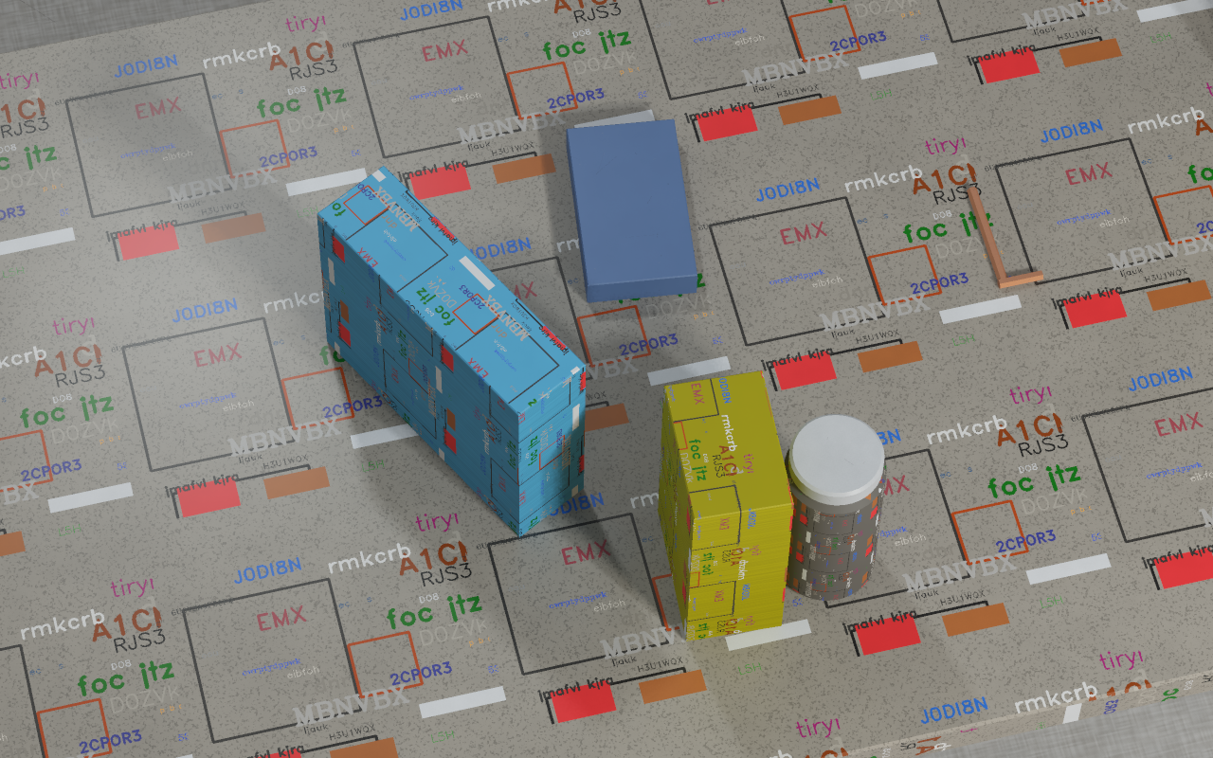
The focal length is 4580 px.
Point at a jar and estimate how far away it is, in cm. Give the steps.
Location: (834, 505)
Opposite edges: (793, 507), (881, 507)
Apparent size = 881 - 793 = 88 px
True size: about 5.7 cm
Depth = focal length * true size / apparent size = 4580 * 5.7 / 88 = 296.7 cm
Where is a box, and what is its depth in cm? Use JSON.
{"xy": [724, 505], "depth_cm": 285.6}
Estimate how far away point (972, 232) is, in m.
3.159
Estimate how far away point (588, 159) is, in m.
3.156
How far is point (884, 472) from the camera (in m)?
2.918
